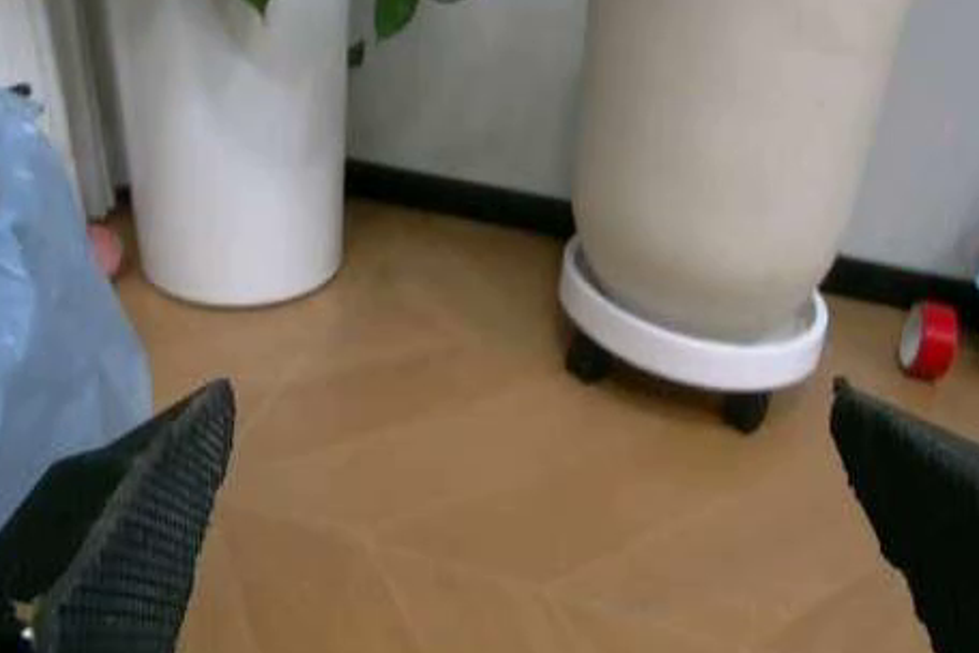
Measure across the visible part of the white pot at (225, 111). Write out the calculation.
True span: about 33.9 cm
Edges: (121, 111), (344, 111)
Span in the image = 344 - 121 = 223 px
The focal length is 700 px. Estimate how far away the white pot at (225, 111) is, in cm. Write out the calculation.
Distance from the camera = focal length * true span / span in the image = 700 * 33.9 / 223 = 106.4 cm
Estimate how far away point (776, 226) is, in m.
0.851
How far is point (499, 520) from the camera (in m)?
0.814
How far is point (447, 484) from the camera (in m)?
0.854
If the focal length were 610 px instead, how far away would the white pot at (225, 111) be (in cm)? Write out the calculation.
Distance from the camera = focal length * true span / span in the image = 610 * 33.9 / 223 = 92.7 cm
